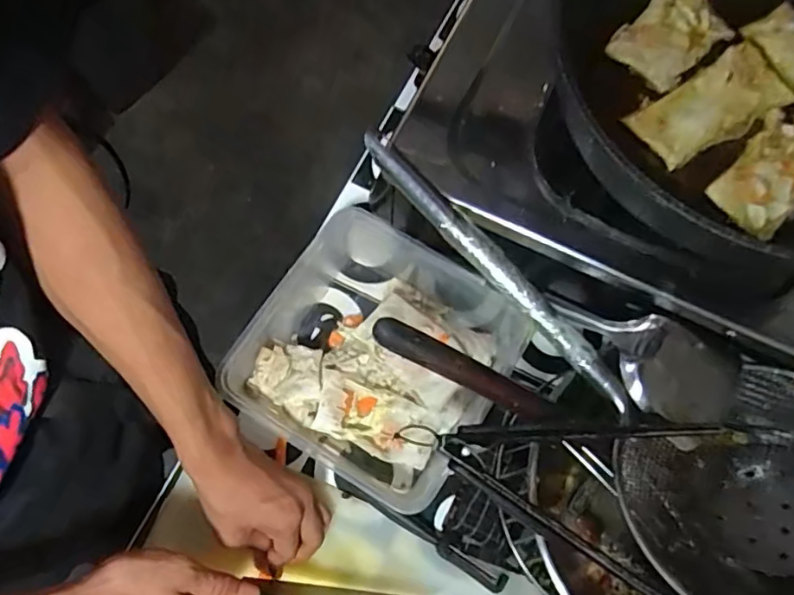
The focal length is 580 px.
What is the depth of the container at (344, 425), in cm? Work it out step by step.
Endpoints: (281, 282), (483, 419)
True size ≈ 21.3 cm
Apparent size = √((483 - 281)² + (419 - 282)²) = 244 px
Distance = focal length · true size / apparent size = 580 · 21.3 / 244 = 50.6 cm
